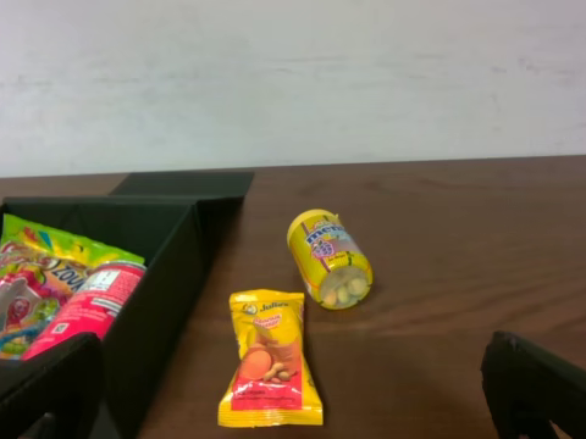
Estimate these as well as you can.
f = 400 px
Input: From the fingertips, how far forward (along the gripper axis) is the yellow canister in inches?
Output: Around 7.8 in.
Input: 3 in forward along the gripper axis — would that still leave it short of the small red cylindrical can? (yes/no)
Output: Yes.
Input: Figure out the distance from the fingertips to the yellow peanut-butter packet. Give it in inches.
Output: Around 6.8 in.
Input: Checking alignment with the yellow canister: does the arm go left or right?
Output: Right.
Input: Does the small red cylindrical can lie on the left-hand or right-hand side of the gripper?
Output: Left.
